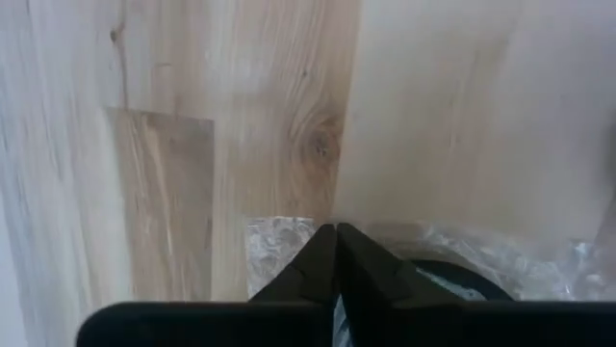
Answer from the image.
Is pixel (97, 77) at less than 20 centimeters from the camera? yes
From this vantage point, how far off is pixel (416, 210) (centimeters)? 11.0 centimeters
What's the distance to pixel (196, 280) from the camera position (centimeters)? 12.7 centimeters
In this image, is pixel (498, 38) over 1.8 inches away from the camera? yes
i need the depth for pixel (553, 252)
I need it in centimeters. 10.8 centimeters
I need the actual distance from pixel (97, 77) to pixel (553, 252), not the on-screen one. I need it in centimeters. 17.2 centimeters
